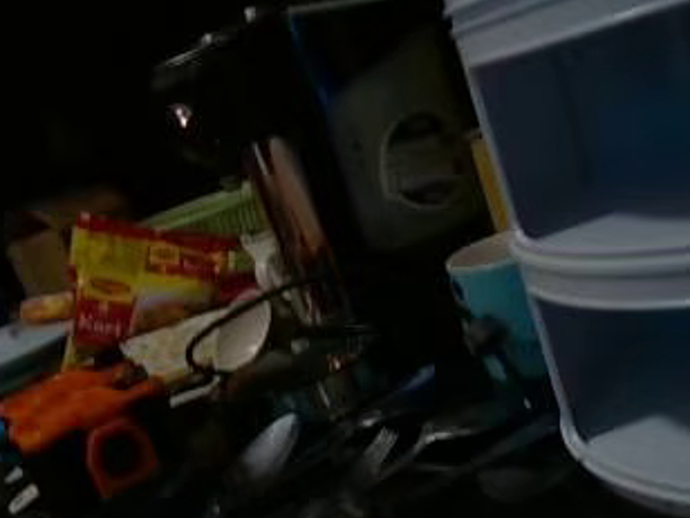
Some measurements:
1. Which object has the greater depth, the surface at <388, 436> or the surface at <579, 301>? Return JSON.
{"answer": "surface at <388, 436>"}
2. What distance separates the surface at <590, 458> from the surface at <216, 422>, in cm? Return JSON.
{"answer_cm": 25.9}
3. The surface at <131, 386> vs the surface at <590, 458>: how much deeper into the scene is the first, in cm? Return JSON.
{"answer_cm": 14.9}
4. Tell me how far into the scene the surface at <196, 297> sits, measured from the camera. I need it in cm. Return JSON.
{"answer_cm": 76.3}
5. Work out how far the surface at <196, 297> is from the surface at <469, 400>. I need it in cm. Return JSON.
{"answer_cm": 30.4}
6. Is the surface at <469, 400> nearer than 28 centimeters to the camera or not? Return JSON.
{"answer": false}
